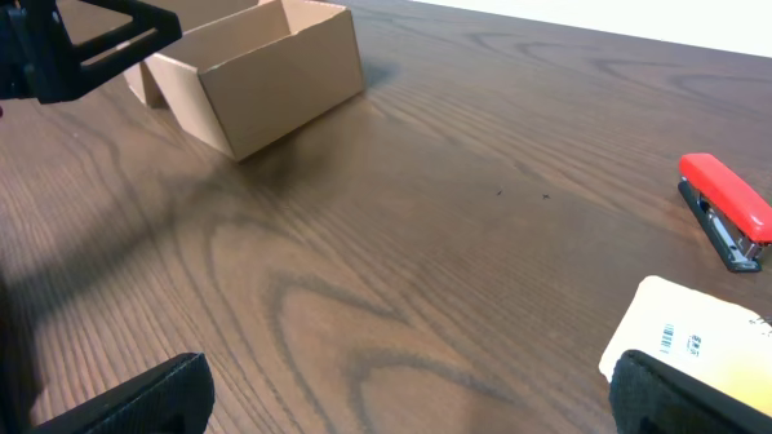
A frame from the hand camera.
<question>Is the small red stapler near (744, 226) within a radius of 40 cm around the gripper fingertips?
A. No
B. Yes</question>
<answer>B. Yes</answer>
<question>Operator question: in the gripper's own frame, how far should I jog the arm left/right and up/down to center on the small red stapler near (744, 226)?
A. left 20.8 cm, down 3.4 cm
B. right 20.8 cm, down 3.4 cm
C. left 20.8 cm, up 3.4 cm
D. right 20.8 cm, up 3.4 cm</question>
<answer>B. right 20.8 cm, down 3.4 cm</answer>
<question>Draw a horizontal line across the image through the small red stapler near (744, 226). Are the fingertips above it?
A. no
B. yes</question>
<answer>A. no</answer>
